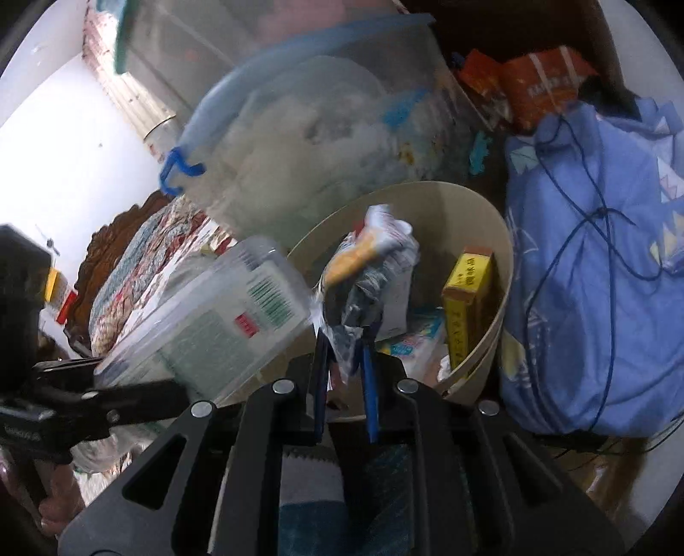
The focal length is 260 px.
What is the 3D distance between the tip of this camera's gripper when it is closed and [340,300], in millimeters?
30

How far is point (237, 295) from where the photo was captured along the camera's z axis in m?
0.12

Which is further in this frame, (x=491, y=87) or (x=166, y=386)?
(x=491, y=87)

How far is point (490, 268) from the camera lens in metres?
0.17

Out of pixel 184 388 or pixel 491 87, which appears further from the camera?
pixel 491 87

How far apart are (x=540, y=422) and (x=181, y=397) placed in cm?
33.2

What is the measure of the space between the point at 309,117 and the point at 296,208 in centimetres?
11.7

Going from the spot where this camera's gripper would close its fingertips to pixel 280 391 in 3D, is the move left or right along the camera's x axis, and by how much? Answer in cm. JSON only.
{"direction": "left", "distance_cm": 2.0}

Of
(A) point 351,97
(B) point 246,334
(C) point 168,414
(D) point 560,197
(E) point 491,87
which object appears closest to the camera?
(C) point 168,414

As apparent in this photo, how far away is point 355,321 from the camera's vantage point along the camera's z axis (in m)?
0.11

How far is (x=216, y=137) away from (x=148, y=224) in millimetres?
2122

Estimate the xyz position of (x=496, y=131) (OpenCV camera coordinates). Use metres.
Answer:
(0.460, -0.430, 0.603)

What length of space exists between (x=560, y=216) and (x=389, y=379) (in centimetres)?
34.4

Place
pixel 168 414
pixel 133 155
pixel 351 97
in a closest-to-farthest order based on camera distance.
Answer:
1. pixel 168 414
2. pixel 351 97
3. pixel 133 155

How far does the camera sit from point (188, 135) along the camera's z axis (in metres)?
0.22

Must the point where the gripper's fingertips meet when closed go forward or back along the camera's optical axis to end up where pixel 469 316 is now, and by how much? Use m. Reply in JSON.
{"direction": "forward", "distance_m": 0.037}

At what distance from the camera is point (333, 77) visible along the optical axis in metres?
0.21

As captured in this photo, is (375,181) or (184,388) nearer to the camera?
(184,388)

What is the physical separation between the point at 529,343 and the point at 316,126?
12.37 inches

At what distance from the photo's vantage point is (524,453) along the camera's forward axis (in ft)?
0.15

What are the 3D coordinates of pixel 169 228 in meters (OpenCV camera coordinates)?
(-1.084, -0.295, 1.383)

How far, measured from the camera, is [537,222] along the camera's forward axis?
27.7 centimetres

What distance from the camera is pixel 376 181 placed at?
11.10 inches

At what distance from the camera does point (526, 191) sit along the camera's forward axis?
31.4 cm

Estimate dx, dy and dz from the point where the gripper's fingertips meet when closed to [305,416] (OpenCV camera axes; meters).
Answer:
(-0.012, 0.005, -0.060)

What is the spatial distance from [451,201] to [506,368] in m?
0.19

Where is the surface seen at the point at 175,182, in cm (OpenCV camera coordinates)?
(-26.6, -14.8, 34.2)
